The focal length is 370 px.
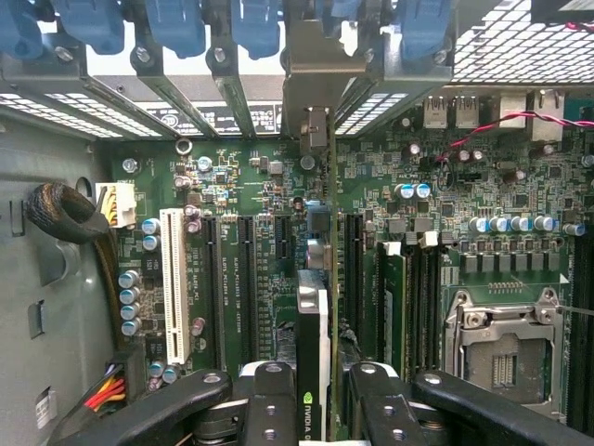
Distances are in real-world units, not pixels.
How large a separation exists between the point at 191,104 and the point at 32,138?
7.2 centimetres

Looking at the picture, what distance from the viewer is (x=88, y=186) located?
0.632ft

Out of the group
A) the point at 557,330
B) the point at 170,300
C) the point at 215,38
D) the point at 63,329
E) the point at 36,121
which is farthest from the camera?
the point at 557,330

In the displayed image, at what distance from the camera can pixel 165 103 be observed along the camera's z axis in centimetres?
13.6

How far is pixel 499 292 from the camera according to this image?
223mm

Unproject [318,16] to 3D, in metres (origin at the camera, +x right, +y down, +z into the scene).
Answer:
(0.006, -0.056, 0.096)

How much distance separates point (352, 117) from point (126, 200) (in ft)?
0.411

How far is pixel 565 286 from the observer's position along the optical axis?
0.225 meters

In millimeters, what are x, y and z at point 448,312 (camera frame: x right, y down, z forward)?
(93, 52, 221)

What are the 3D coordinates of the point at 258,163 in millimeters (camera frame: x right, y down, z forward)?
(-22, -37, 209)

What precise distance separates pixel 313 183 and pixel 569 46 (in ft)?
0.416

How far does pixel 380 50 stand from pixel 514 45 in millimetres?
63

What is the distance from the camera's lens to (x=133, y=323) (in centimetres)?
20.7

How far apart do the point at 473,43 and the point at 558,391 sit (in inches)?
8.78

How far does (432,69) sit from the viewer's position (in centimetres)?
10.3

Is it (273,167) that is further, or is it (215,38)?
(273,167)

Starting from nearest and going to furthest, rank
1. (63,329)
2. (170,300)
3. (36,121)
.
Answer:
(36,121) → (63,329) → (170,300)

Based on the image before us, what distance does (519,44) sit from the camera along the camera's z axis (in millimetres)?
129

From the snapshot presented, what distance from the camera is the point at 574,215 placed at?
22.1 cm

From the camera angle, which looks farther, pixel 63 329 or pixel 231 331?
pixel 231 331

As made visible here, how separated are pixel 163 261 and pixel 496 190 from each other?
19.7cm

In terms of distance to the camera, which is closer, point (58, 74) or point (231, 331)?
point (58, 74)

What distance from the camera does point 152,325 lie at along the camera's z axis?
0.695 ft
